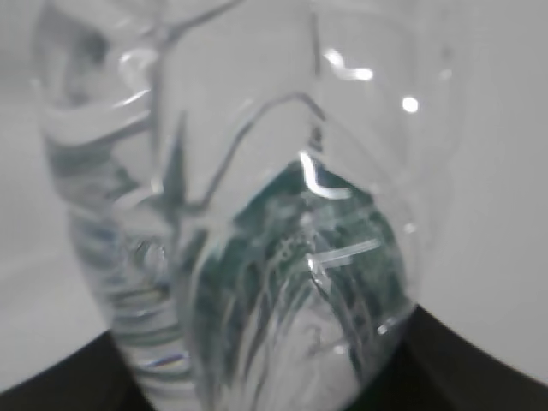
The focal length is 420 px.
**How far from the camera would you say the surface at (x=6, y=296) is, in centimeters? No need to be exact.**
about 20 cm

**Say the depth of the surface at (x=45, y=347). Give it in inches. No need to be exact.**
about 9 in

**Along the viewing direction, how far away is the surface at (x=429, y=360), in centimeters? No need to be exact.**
about 7 cm

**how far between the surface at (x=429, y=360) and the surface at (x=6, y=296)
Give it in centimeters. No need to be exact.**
about 20 cm

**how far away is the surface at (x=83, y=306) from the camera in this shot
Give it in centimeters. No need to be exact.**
about 25 cm

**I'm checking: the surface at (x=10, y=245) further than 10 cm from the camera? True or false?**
true

